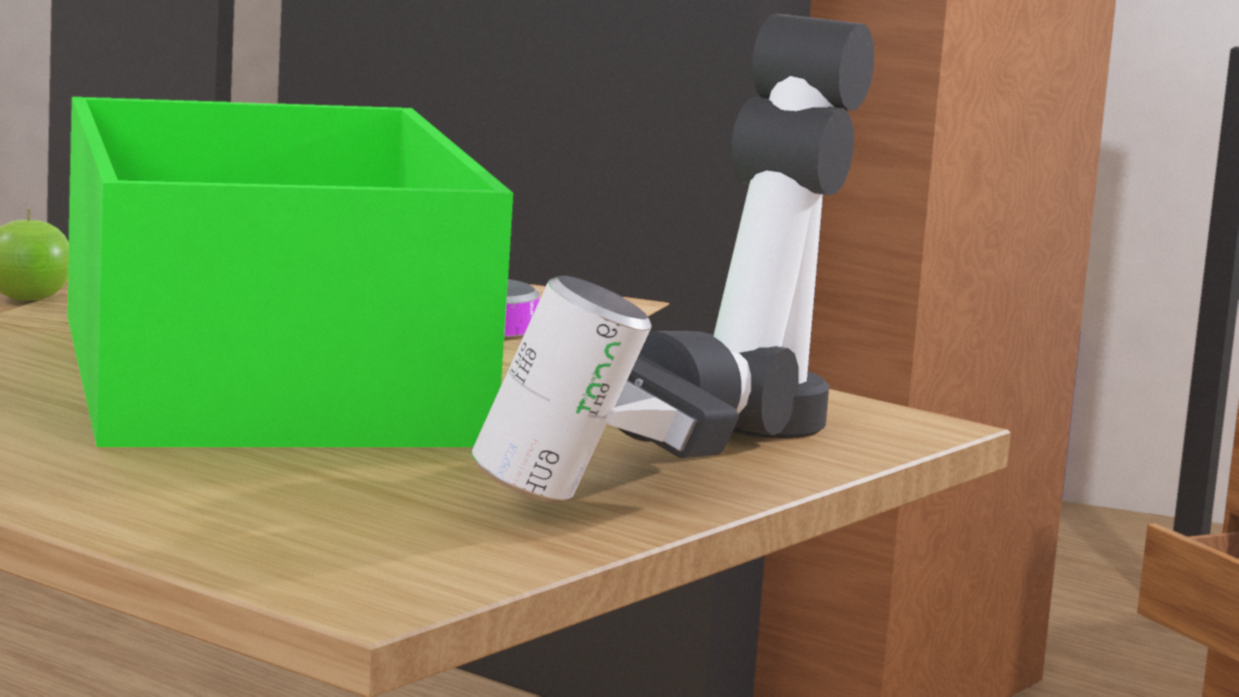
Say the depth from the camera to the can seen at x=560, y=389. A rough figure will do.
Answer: 5 ft
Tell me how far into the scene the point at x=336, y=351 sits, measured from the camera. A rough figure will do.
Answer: 6 ft
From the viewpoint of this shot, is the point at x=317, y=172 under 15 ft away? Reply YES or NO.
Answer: YES
